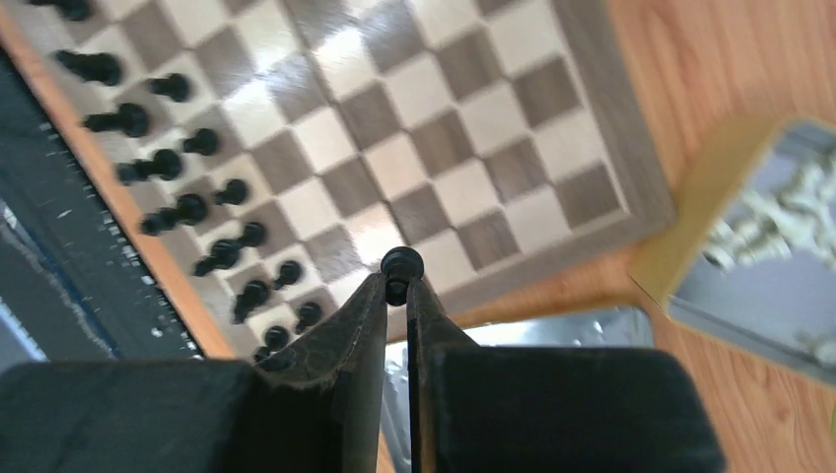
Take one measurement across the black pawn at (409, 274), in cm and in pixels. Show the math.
Actual size ~ 1.3 cm
Opposite edges: (386, 278), (424, 272)
Size in the image = sqrt((424 - 386)**2 + (278 - 272)**2) = 38 px
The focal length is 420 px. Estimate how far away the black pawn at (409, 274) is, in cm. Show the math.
Depth = focal length * actual size / size in the image = 420 * 1.3 / 38 = 14.4 cm
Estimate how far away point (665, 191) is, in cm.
23.0
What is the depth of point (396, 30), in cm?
21.8
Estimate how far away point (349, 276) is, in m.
0.26
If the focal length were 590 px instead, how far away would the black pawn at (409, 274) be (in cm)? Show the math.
Depth = focal length * actual size / size in the image = 590 * 1.3 / 38 = 20.2 cm
